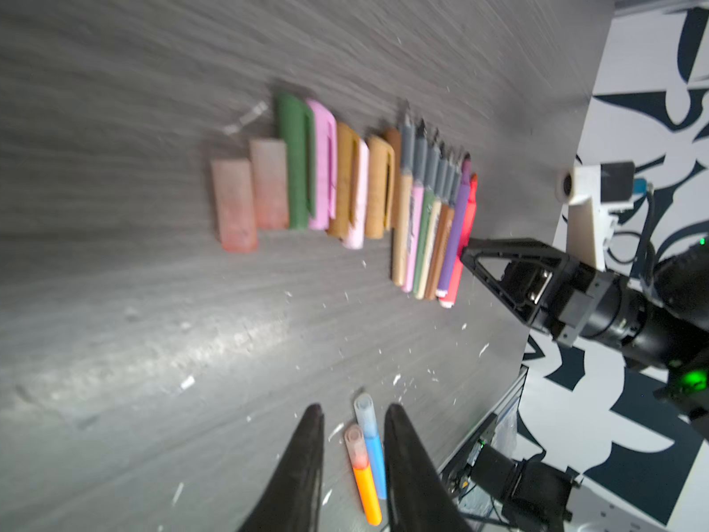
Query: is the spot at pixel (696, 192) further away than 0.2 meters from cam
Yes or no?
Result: yes
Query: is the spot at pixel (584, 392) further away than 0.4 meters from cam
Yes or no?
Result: yes
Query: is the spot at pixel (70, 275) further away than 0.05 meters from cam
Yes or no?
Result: yes
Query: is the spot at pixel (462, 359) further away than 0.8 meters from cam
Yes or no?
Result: no
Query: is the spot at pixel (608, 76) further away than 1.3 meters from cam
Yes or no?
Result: no
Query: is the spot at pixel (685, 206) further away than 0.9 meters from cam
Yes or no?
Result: no
